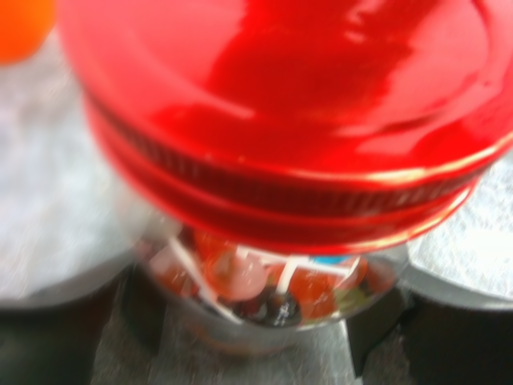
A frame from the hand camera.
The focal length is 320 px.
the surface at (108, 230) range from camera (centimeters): 15.5
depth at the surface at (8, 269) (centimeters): 14.1
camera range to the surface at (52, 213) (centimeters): 15.7
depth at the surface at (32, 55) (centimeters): 21.2
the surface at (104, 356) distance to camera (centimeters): 7.3
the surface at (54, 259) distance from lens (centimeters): 14.6
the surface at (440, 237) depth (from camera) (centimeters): 17.3
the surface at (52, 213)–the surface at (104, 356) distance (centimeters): 11.2
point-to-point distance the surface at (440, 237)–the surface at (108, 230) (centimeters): 17.6
